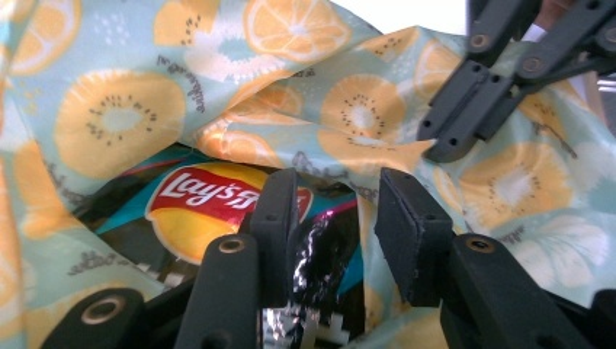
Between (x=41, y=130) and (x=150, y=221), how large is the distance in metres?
0.05

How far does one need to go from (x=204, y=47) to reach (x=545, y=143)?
0.17 m

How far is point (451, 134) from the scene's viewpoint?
12.8 centimetres

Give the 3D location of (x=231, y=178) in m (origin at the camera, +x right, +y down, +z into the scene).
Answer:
(-0.029, 0.001, 0.121)

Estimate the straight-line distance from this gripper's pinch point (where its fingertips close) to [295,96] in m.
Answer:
0.07

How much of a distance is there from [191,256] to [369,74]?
0.12 meters

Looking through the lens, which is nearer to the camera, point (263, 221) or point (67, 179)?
point (263, 221)

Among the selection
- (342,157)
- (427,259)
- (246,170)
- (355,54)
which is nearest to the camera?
(427,259)

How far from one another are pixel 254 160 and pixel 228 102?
0.03 m

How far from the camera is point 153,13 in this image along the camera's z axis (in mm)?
115

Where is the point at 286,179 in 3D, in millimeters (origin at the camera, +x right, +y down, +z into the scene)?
(-6, 1, 90)

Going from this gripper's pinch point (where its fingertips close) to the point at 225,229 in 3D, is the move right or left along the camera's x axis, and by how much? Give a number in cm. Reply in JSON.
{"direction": "left", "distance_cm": 3.5}

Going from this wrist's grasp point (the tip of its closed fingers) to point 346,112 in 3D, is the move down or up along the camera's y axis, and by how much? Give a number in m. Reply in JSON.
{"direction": "up", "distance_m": 0.041}

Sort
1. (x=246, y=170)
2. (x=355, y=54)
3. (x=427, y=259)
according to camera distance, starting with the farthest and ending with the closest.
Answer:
(x=355, y=54), (x=246, y=170), (x=427, y=259)

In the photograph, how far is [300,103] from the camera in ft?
0.54

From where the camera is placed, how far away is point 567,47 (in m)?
0.10

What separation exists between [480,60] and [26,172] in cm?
16.7

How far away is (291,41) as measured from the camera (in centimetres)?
13.1

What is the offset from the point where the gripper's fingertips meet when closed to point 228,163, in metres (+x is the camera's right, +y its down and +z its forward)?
(-0.042, -0.012, 0.017)

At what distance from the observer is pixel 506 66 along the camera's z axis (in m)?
0.12

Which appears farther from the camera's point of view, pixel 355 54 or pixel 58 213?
pixel 355 54

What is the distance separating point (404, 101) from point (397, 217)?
4.06 inches

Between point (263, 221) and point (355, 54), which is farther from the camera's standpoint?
point (355, 54)

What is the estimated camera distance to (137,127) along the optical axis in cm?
10.7

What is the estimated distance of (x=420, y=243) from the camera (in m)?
0.07

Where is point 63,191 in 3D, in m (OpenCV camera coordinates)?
(-0.079, 0.005, 0.101)

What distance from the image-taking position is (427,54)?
6.20 inches
